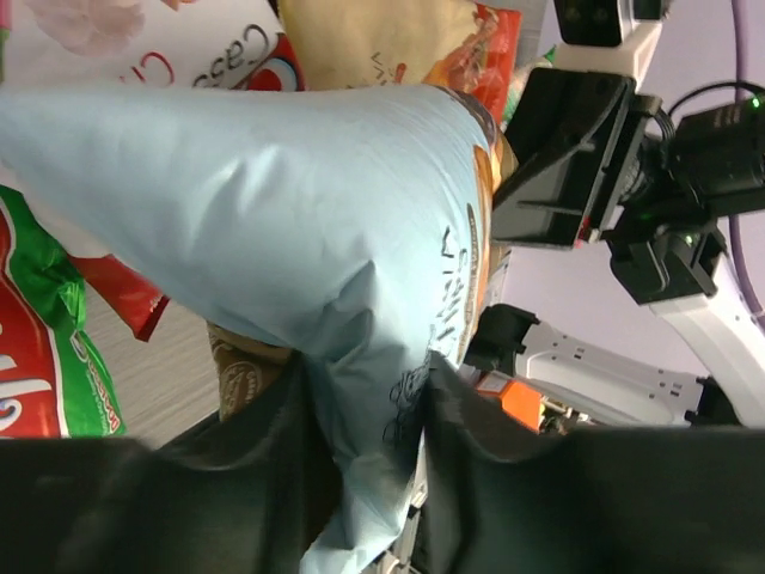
The side offset from the fingertips to the light-blue bag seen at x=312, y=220 works out to 1.3 centimeters to the left.
